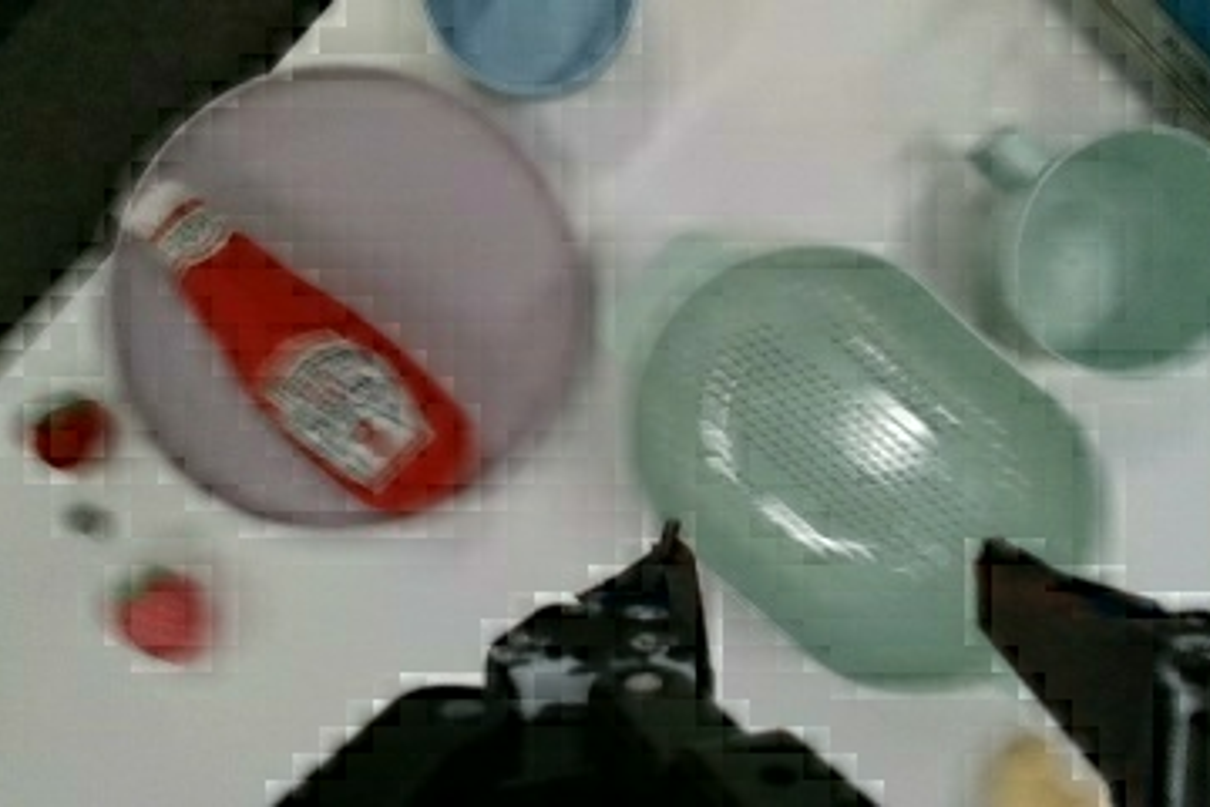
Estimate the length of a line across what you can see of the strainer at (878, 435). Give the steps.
True size ≈ 17.9 cm
Edge pixels: (740, 594), (971, 331)
Size in the image = sqrt((971 - 740)^2 + (594 - 331)^2) = 350 px
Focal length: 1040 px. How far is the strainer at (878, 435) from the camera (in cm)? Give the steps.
Distance from the camera = focal length * true size / size in the image = 1040 * 17.9 / 350 = 53.2 cm
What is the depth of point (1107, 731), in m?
0.137
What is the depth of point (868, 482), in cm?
54.2
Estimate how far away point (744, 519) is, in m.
0.541
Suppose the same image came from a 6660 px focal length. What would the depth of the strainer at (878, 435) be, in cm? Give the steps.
Distance from the camera = focal length * true size / size in the image = 6660 * 17.9 / 350 = 340.6 cm
